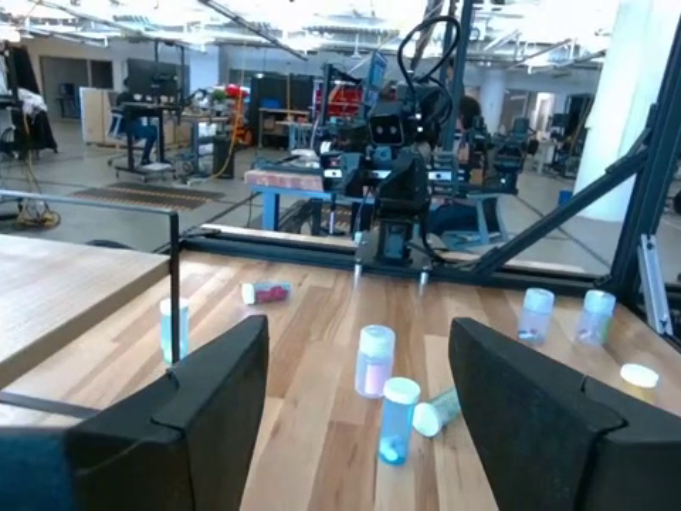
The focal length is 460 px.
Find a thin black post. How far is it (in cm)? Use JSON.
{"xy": [640, 224], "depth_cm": 67.5}
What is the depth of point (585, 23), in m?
3.95
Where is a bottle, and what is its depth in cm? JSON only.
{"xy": [378, 338], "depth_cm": 41.8}
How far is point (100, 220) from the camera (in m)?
3.90
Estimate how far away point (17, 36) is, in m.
4.46
